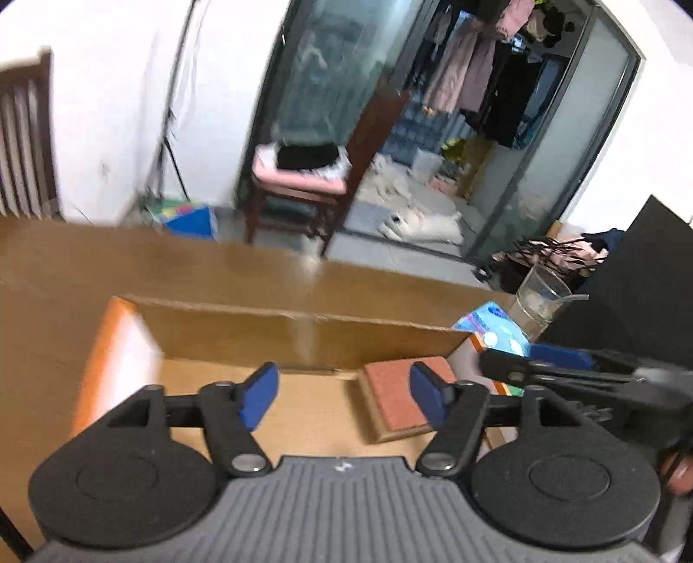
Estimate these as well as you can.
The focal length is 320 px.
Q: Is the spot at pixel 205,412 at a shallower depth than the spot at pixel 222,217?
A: yes
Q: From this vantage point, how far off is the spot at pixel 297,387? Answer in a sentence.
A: The distance from the camera to the spot at pixel 297,387 comes out to 27.1 centimetres.
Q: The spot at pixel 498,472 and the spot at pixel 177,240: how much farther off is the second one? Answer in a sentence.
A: Seen from the camera, the spot at pixel 177,240 lies further off than the spot at pixel 498,472 by about 30.6 centimetres.
